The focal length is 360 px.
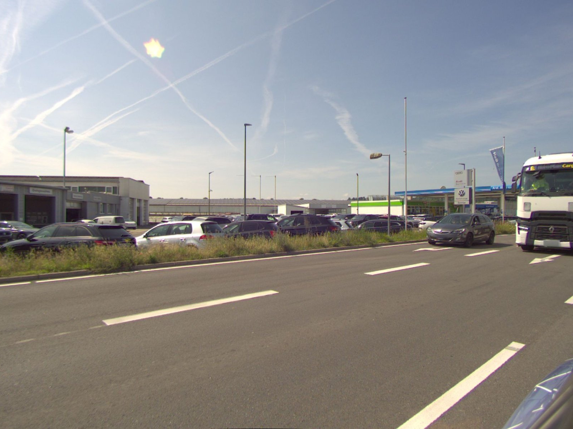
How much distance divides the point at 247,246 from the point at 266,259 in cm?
113

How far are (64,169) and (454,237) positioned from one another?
34.8 m

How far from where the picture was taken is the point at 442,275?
8.56 metres

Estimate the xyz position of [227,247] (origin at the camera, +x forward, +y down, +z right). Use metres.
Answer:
(10.72, 0.96, -1.80)

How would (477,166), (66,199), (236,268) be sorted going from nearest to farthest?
(236,268)
(477,166)
(66,199)

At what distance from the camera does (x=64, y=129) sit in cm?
3330

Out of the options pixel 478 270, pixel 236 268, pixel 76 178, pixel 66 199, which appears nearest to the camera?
pixel 236 268

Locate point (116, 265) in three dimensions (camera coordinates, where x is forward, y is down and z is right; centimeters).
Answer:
(794, 113, -391)

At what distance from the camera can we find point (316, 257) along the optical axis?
1131 centimetres

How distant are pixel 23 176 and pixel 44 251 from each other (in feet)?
184

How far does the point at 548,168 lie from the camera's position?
47.7 ft

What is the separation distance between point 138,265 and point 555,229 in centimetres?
1488

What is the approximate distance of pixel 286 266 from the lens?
9.29m

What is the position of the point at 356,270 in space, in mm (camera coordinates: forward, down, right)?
(9069, 1354, 1743)

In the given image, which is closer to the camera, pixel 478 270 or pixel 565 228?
pixel 478 270

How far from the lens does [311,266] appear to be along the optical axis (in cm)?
940

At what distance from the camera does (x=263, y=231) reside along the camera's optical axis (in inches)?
550

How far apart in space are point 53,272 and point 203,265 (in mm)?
3301

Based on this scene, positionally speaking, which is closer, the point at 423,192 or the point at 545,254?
the point at 545,254

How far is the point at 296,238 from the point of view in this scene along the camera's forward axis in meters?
13.1

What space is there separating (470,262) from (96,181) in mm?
53351

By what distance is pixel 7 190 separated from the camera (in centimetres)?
2689

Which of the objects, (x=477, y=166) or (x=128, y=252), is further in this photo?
(x=477, y=166)
